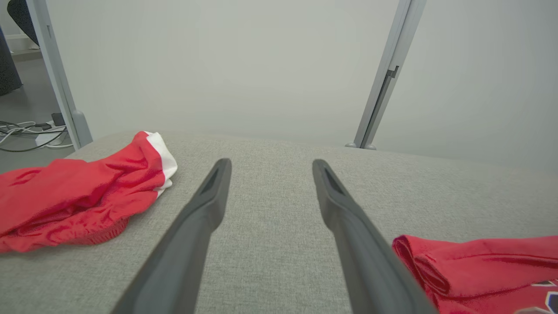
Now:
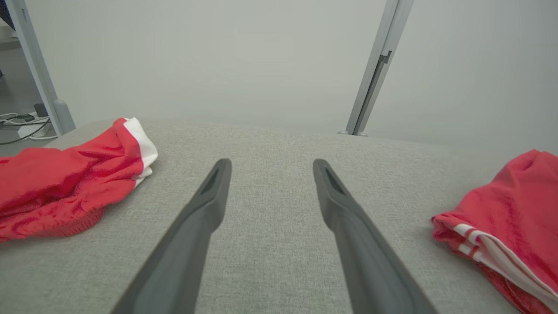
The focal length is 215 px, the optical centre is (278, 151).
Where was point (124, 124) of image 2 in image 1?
[147, 138]
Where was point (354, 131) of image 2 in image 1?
[362, 144]
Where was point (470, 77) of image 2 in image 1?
[477, 91]
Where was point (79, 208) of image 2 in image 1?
[108, 218]
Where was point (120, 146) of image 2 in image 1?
[143, 159]
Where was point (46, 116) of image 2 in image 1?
[63, 125]
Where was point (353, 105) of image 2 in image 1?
[361, 118]
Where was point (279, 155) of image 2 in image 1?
[290, 169]
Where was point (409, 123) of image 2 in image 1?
[417, 135]
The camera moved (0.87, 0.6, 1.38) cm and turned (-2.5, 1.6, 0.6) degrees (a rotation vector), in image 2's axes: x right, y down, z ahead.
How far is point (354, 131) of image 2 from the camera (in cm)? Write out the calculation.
In image 1: (362, 144)
Lens distortion: small
Corrected for the turn = (362, 144) rotated by (2.5, -1.6, -0.6) degrees = (355, 134)
Parallax in y = 134 - 131 = 3 px, too small to triangulate
Depth by eye ≈ 74.3 cm
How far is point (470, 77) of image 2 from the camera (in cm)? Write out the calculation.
In image 1: (477, 91)
Lens distortion: too large to triangulate
Depth by eye ≈ 62.0 cm
